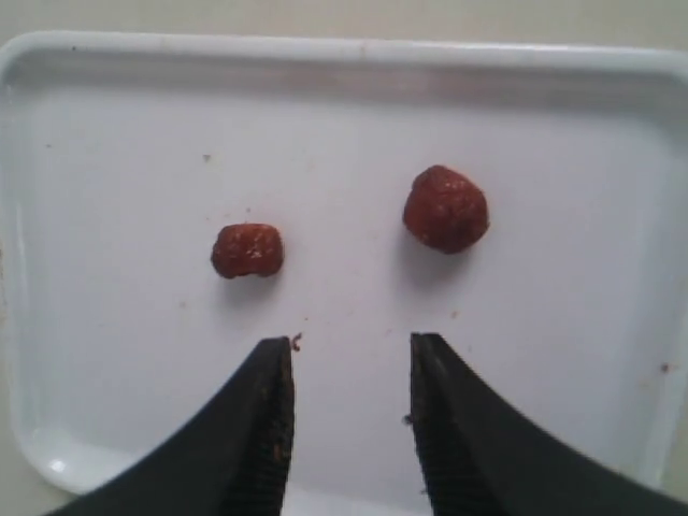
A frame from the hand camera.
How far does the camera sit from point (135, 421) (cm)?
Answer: 23.0 cm
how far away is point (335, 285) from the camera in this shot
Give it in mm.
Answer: 195 mm
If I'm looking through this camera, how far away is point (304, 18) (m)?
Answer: 0.173 m
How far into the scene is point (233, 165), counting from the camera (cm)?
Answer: 19.1 cm
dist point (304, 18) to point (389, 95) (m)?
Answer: 0.037 m
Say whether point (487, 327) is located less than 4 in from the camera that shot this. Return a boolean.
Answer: false
